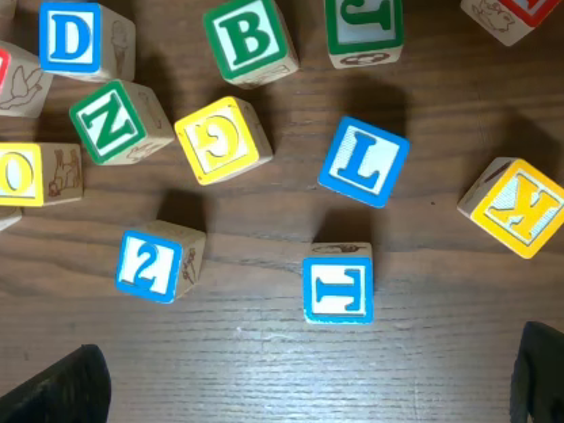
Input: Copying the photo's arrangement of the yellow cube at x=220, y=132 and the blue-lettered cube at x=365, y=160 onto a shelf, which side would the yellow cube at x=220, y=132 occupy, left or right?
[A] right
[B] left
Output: B
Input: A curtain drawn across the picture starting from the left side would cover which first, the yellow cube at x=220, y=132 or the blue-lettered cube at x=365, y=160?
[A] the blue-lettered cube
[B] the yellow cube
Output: B
